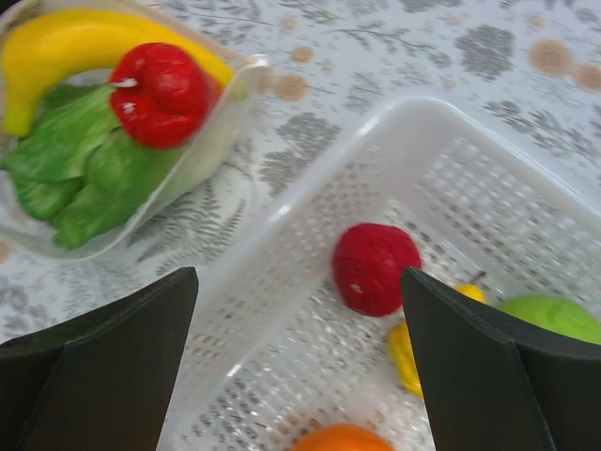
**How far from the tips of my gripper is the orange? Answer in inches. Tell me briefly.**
5.8 inches from the fingertips.

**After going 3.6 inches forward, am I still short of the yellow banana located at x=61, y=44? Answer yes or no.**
yes

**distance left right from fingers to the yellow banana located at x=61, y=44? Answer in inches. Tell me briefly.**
It's 6.0 inches to the left.

